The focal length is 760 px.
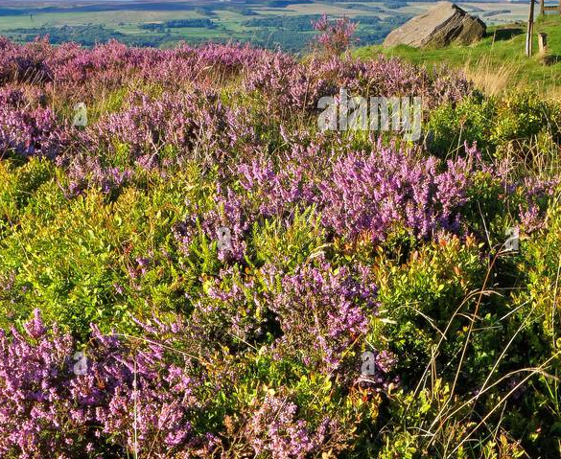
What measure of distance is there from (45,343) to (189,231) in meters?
1.11

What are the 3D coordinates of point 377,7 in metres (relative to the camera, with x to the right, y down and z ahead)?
(7.15, -16.52, 54.99)

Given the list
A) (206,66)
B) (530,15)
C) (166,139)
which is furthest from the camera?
(530,15)

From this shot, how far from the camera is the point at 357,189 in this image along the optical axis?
14.6 ft

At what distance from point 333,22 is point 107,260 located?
673 centimetres

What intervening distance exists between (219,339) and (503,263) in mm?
1609

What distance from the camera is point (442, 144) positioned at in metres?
6.47

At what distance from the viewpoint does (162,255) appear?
4.06 meters

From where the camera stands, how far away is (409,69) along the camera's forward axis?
8337mm

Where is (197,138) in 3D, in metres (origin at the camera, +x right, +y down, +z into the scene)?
(-0.69, -0.77, 6.46)

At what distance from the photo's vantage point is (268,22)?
14803 millimetres

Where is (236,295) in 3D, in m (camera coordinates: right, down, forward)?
(-0.19, 0.29, 3.54)

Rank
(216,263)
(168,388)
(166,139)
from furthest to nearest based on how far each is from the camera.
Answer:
(166,139) → (216,263) → (168,388)

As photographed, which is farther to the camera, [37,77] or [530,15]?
[530,15]

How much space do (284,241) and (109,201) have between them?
81.9 inches

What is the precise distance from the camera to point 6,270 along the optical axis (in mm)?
4400

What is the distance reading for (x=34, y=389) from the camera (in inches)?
131

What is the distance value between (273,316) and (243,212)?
40.9 inches

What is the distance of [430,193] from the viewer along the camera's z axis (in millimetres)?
4530

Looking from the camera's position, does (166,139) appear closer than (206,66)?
Yes

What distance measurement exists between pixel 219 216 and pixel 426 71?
510cm

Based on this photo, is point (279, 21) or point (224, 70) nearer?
point (224, 70)

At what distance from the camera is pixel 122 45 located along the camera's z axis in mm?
13075
